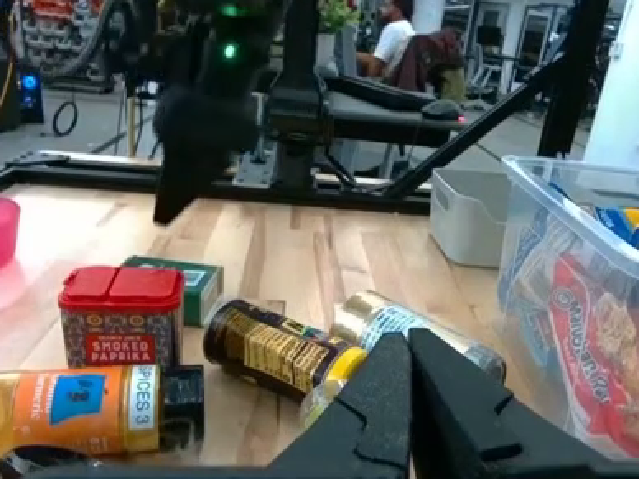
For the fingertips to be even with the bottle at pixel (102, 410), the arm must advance 13.3 centimeters.
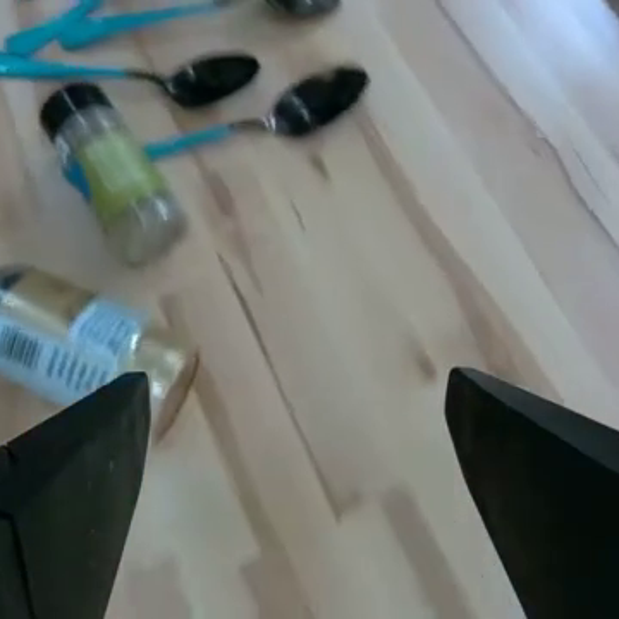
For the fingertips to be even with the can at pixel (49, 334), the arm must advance 16.2 centimeters.
